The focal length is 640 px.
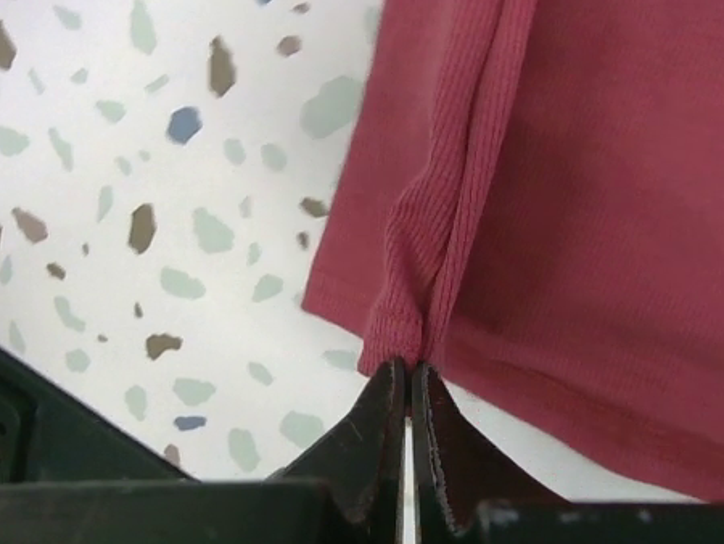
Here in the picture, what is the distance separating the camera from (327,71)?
21.2cm

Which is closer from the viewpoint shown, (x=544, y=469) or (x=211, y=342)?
(x=544, y=469)

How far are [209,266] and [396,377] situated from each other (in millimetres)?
134

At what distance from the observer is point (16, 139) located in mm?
277

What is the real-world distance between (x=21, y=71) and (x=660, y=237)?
0.251 m

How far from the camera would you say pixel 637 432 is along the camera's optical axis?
182 millimetres

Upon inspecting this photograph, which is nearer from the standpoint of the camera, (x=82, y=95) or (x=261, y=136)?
(x=261, y=136)

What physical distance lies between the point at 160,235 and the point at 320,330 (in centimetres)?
7.6

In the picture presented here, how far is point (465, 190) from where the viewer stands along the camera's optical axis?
0.478ft

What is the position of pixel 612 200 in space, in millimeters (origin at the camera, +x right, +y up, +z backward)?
(70, 20, -172)

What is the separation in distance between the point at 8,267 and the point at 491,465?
0.898ft

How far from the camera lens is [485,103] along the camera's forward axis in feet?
0.480

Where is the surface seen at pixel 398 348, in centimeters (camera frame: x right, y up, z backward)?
(0.8, -1.7, -14.3)

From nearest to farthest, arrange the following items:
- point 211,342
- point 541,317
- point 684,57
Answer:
point 684,57, point 541,317, point 211,342

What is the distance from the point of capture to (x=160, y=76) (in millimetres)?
240

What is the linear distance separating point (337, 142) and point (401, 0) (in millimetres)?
48

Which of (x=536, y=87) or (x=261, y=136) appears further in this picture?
(x=261, y=136)

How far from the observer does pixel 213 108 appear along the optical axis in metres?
0.233

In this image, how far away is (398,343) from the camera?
0.471 feet

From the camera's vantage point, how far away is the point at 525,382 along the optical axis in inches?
7.60

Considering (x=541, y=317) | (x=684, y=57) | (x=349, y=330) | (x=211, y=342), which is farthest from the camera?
(x=211, y=342)

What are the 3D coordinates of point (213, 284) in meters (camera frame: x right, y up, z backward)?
(-0.056, -0.005, -0.246)

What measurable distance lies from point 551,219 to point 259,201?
0.105 m
